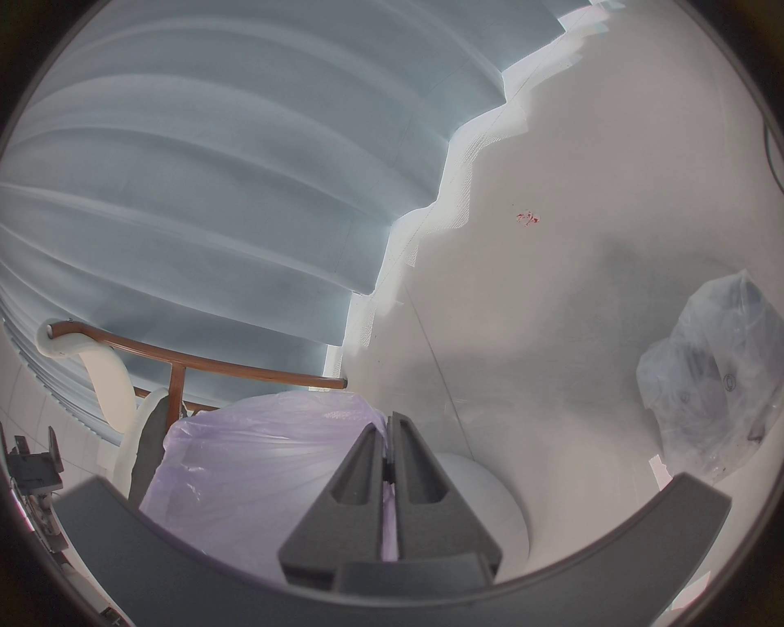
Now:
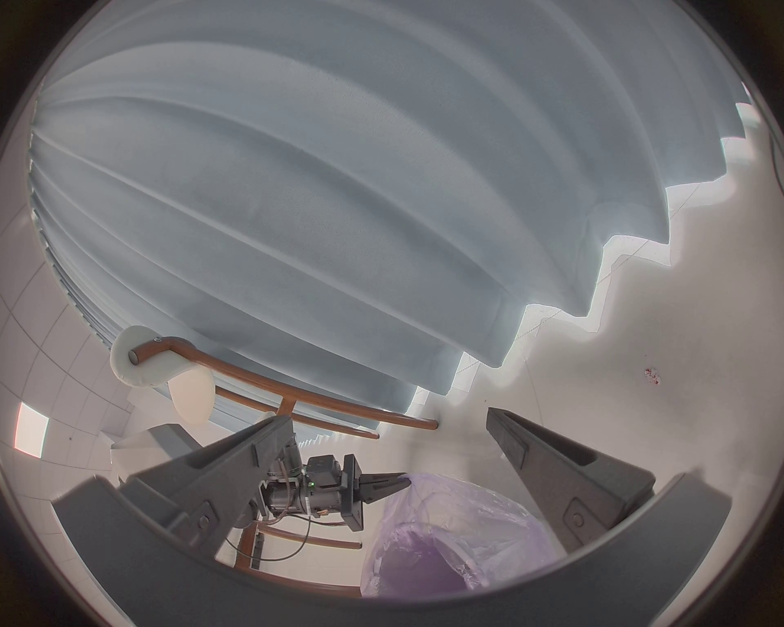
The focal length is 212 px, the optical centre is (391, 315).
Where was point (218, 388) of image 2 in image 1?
[138, 389]
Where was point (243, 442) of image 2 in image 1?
on the gripper
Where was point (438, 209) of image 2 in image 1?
[252, 142]
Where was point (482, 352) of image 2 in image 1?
[347, 276]
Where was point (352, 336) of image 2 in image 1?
[224, 292]
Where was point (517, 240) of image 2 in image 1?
[303, 133]
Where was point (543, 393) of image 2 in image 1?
[419, 300]
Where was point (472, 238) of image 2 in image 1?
[291, 159]
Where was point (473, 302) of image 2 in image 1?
[315, 222]
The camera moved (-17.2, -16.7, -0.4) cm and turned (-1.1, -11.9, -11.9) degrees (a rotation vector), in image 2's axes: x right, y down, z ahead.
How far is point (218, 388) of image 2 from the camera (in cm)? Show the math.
In image 1: (138, 389)
Lens distortion: too large to triangulate
Depth by eye ≈ 53.9 cm
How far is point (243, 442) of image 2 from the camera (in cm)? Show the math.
In image 1: it moves with the camera, so can't triangulate
Depth by eye ≈ 5.7 cm
